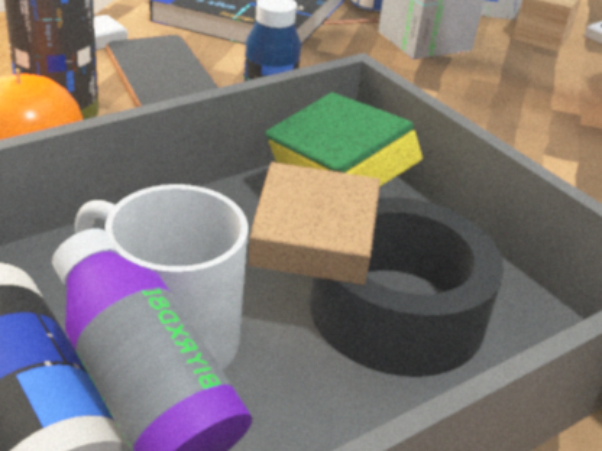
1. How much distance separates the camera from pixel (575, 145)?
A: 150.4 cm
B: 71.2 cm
B
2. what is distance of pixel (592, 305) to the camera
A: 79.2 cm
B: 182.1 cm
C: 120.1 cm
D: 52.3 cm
D
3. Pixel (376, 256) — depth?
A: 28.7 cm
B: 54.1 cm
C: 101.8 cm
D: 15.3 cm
B
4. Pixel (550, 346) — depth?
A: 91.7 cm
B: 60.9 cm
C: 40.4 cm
C
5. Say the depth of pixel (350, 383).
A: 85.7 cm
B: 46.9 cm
B
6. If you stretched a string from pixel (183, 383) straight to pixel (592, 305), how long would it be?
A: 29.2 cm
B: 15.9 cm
A
